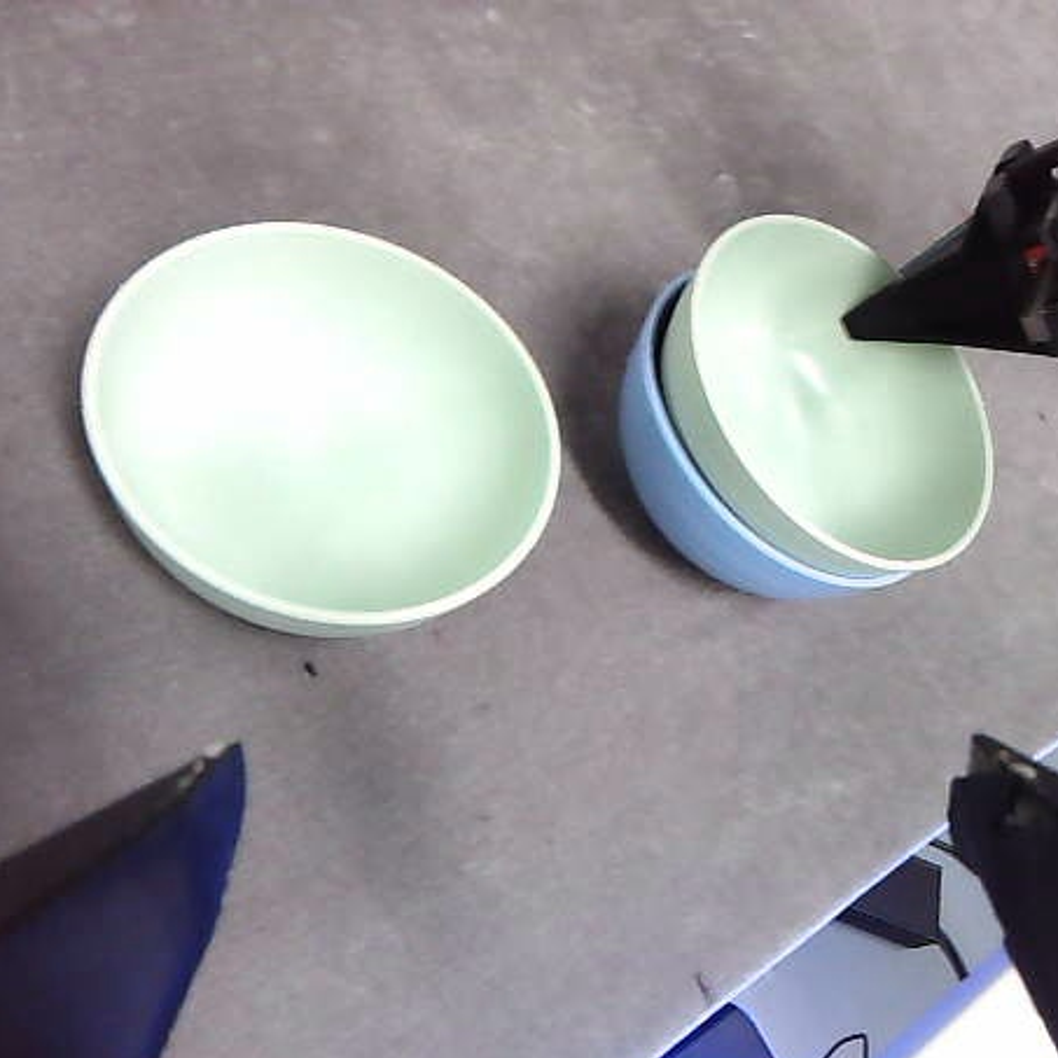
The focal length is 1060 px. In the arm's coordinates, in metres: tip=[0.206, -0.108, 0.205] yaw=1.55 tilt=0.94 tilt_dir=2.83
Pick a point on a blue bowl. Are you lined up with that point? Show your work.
Blue bowl: at (678, 500)
Going straight down, the gripper lands at: (346, 1000)
Gap right in the picture: about 0.087 m
Gap up in the picture: about 0.157 m
Picture right, in the arm's axes = (cos(yaw), sin(yaw)) = (cos(1.55), sin(1.55)) = (0.021, 1.000)
Picture up, in the arm's axes = (-sin(yaw), cos(yaw)) = (-1.000, 0.021)
Move = gap right * picture right + gap up * picture up = 0.087 * (0.021, 1.000) + 0.157 * (-1.000, 0.021) = (-0.155, 0.090) m
Target = tip + move = (0.206, -0.108) + (-0.155, 0.090) = (0.051, -0.018) m
Distance to move = sqrt((-0.155)^2 + 0.090^2) = 0.179 m
Lined up (within 0.02 m)? 0.179 >= 0.02, so no
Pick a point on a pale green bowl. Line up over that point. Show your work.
Pale green bowl: at (321, 426)
Going straight down, the gripper lands at: (346, 1000)
Gap right in the picture: about -0.033 m
Gap up in the picture: about 0.179 m
Picture right, in the arm's axes = (cos(yaw), sin(yaw)) = (cos(1.55), sin(1.55)) = (0.021, 1.000)
Picture up, in the arm's axes = (-sin(yaw), cos(yaw)) = (-1.000, 0.021)
Move = gap right * picture right + gap up * picture up = -0.033 * (0.021, 1.000) + 0.179 * (-1.000, 0.021) = (-0.180, -0.029) m
Target = tip + move = (0.206, -0.108) + (-0.180, -0.029) = (0.026, -0.137) m
Distance to move = sqrt((-0.180)^2 + (-0.029)^2) = 0.182 m
Already lined up (within 0.02 m)? 0.182 >= 0.02, so no
